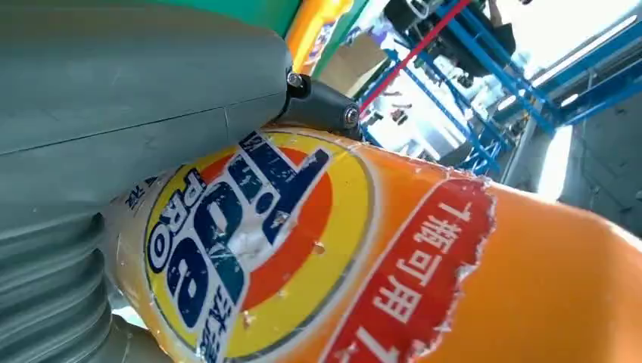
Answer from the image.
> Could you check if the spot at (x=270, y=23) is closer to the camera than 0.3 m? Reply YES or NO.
NO
